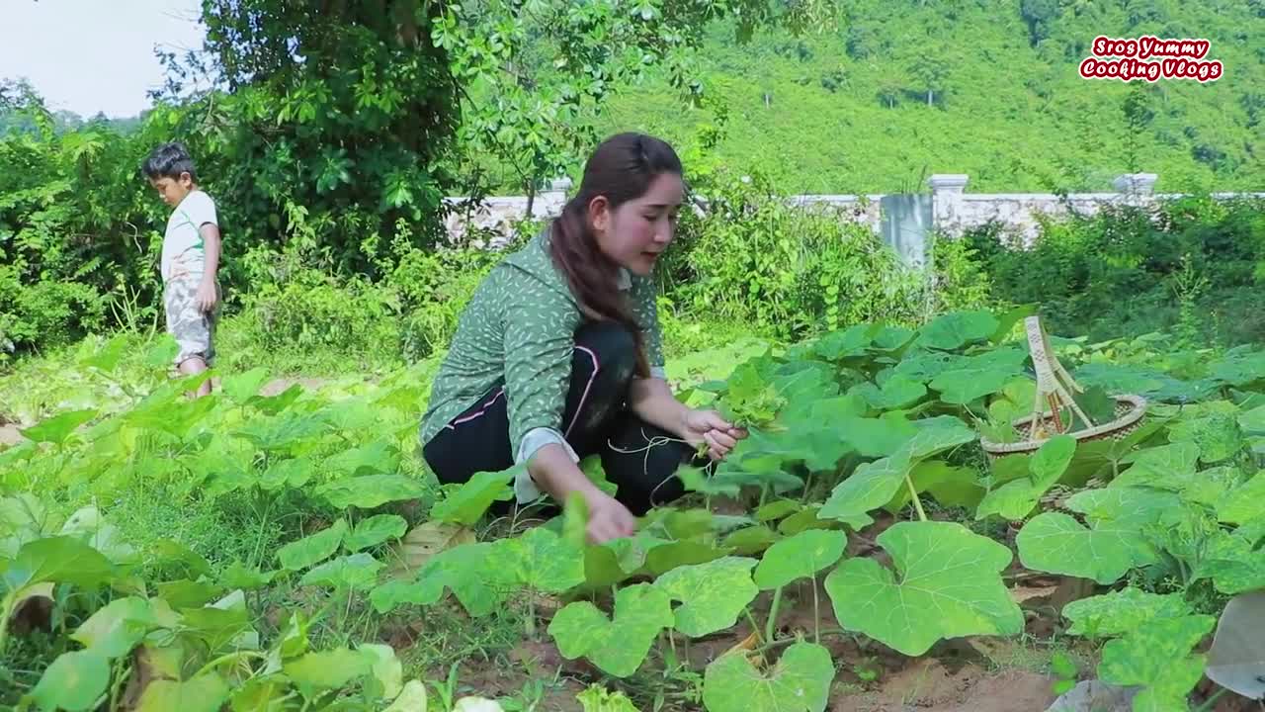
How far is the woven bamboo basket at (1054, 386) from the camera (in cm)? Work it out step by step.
Opposite edges: (980, 443), (1147, 401)
Actual size: about 35.9 cm
Size in the image = sqrt((1147 - 980)^2 + (443 - 401)^2) = 172 px
Focal length: about 1160 px
Depth = focal length * actual size / size in the image = 1160 * 35.9 / 172 = 242.1 cm
